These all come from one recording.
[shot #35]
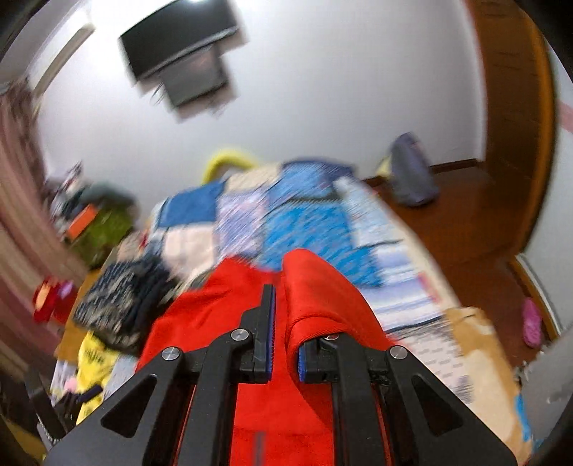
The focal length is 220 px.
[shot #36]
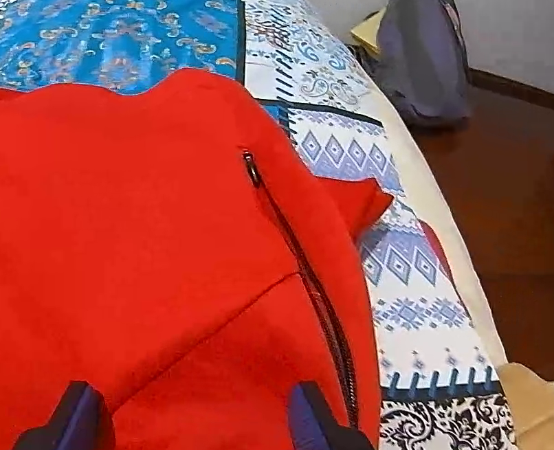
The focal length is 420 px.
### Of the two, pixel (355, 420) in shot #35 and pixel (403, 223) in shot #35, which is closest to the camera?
The closer one is pixel (355, 420) in shot #35.

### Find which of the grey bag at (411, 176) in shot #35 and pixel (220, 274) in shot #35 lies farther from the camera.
The grey bag at (411, 176) in shot #35 is further away.

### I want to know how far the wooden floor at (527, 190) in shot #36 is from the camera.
About 1138 millimeters.

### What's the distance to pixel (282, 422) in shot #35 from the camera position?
Close to 216 millimeters.

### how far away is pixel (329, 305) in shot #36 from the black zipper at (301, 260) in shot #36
Just about 20 millimeters.

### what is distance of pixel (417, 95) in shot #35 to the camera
I'd estimate 1051 millimeters.

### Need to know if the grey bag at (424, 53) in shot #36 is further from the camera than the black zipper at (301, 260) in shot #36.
Yes.

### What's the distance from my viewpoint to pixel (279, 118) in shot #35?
The depth is 1233 millimeters.

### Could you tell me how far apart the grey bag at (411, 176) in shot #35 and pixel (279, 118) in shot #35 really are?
It's about 903 millimeters.

